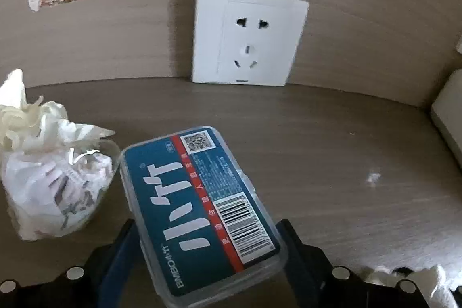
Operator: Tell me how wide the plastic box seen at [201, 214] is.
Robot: ~5.3 centimetres
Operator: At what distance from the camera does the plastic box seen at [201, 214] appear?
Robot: ~10.1 centimetres
